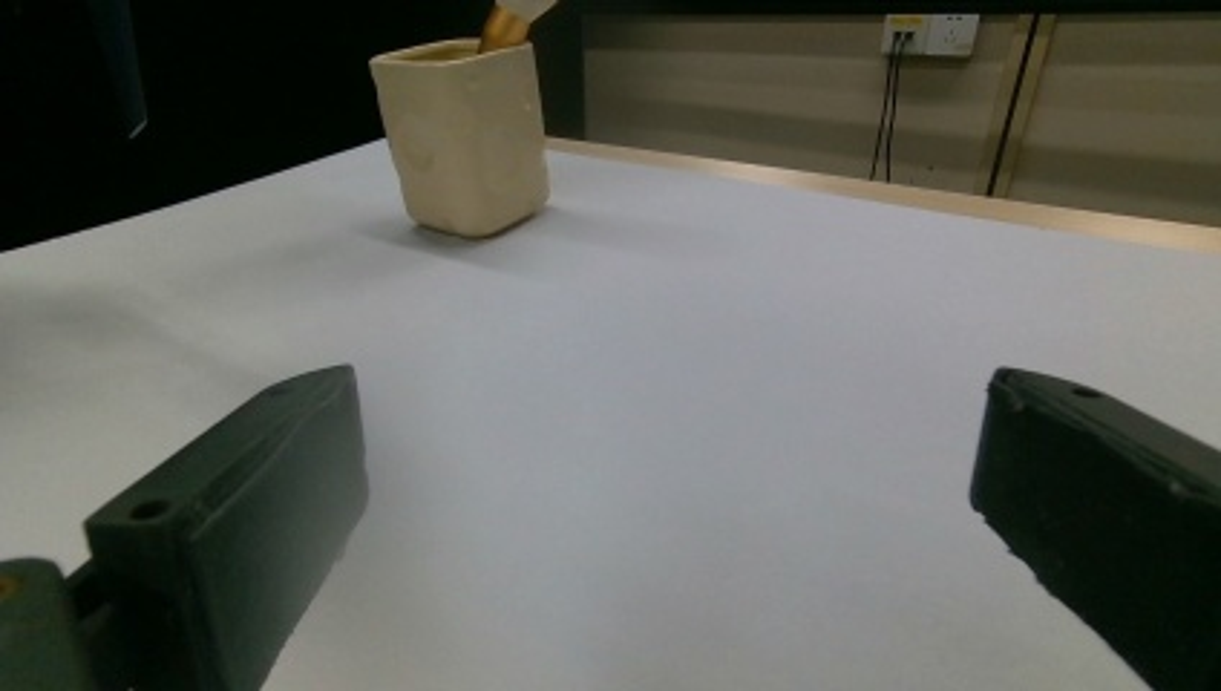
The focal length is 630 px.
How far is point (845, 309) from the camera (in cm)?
30.2
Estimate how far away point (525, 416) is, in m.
0.25
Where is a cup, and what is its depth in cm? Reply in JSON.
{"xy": [459, 105], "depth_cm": 35.5}
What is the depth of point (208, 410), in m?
0.27
